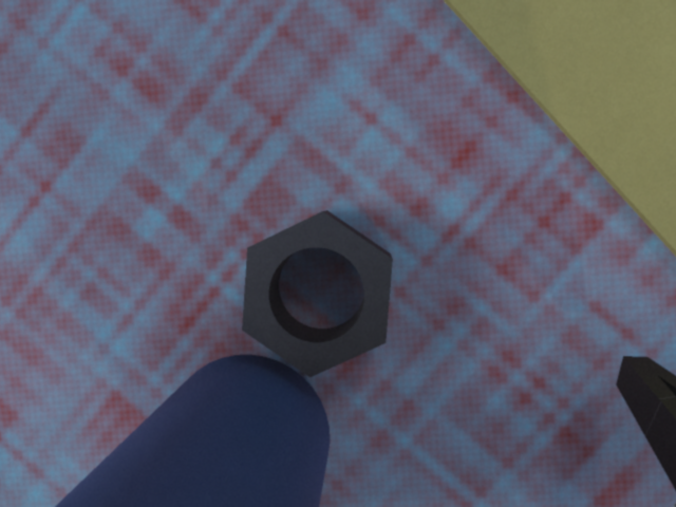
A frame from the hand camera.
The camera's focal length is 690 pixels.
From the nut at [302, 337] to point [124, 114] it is 56 mm.
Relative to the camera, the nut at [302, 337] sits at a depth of 124 mm.
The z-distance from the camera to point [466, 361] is 134 mm.
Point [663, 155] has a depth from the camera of 127 mm.
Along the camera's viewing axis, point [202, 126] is 133 mm out.
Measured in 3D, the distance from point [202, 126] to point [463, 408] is 75 mm.
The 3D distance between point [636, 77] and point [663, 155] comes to 15 mm.
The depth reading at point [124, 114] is 134 mm.
